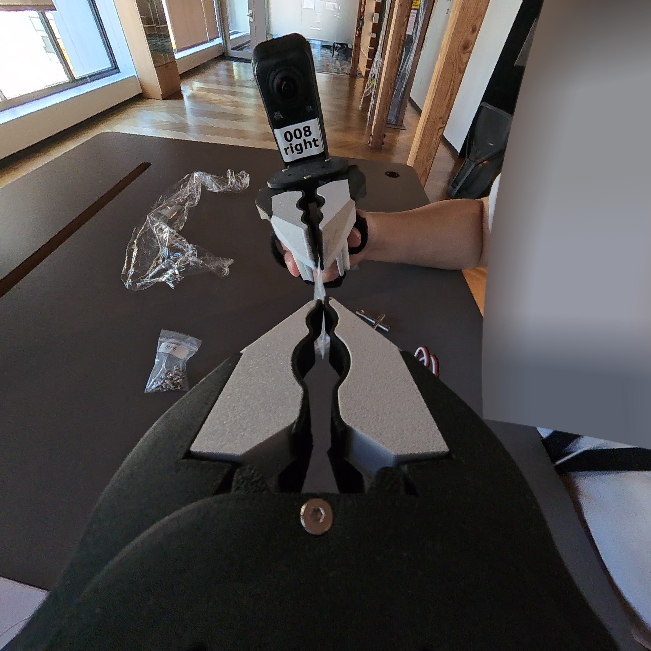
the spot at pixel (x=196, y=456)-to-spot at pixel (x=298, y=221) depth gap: 11 cm
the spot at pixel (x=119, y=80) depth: 428 cm
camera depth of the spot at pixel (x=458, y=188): 250 cm
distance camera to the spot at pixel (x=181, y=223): 43 cm
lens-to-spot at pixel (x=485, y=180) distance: 238 cm
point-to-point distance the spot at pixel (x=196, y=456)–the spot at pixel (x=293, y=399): 3 cm
